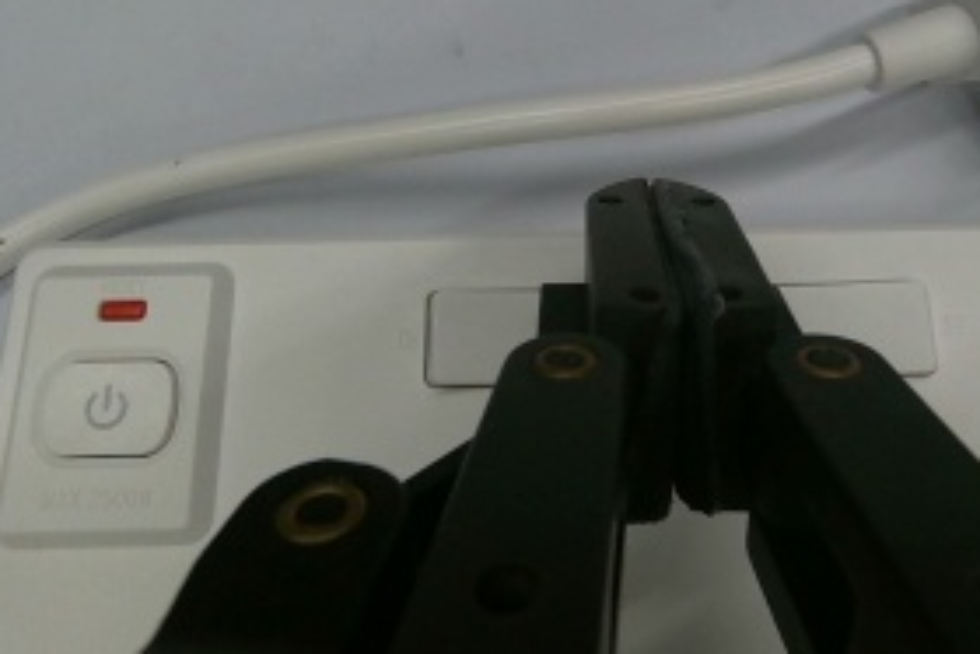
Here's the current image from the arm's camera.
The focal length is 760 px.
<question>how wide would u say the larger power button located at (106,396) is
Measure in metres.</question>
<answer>0.018 m</answer>
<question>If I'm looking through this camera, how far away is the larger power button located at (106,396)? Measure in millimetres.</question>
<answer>105 mm</answer>
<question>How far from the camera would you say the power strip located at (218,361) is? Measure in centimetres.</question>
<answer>10.8 cm</answer>
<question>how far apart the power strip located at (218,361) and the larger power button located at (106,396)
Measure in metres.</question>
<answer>0.015 m</answer>
